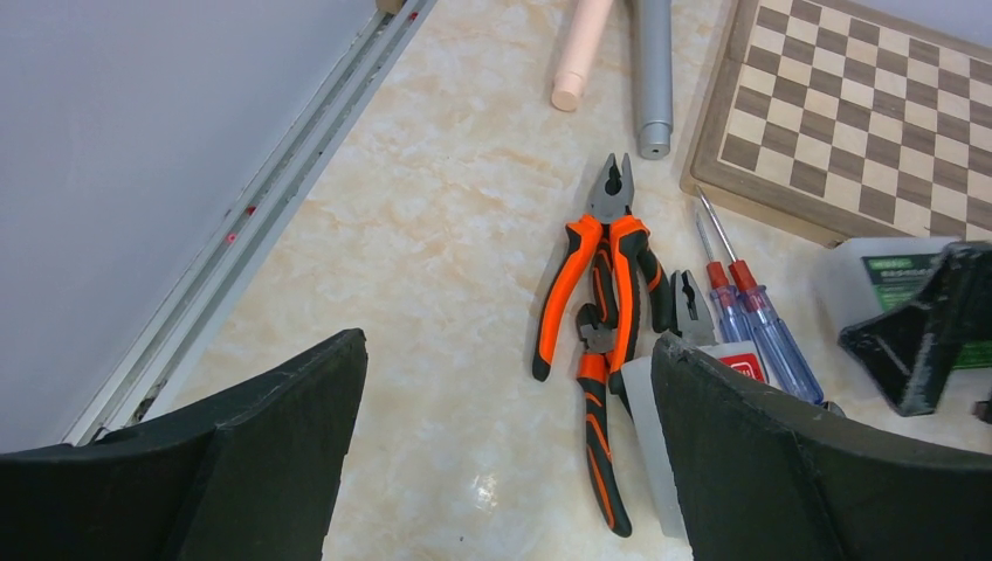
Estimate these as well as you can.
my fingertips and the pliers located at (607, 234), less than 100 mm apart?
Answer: No.
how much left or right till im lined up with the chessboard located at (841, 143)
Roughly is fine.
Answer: The side-to-side move that centers the gripper on the chessboard is 301 mm right.
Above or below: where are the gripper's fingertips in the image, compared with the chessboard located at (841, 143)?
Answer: In the image, the gripper's fingertips are below the chessboard located at (841, 143).
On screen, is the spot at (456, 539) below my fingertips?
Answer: Yes.
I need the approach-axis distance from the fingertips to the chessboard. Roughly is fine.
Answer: Projected onto the approach axis, the distance from the fingertips to the chessboard comes to 302 mm.
